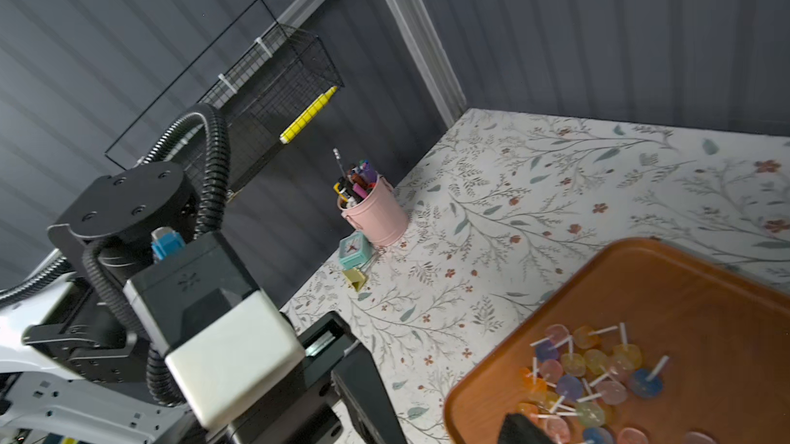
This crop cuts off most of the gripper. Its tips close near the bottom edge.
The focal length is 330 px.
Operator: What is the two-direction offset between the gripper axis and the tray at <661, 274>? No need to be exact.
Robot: Shift 32 cm to the right and 9 cm down.
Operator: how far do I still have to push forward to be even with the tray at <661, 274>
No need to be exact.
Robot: 23 cm from the fingertips.
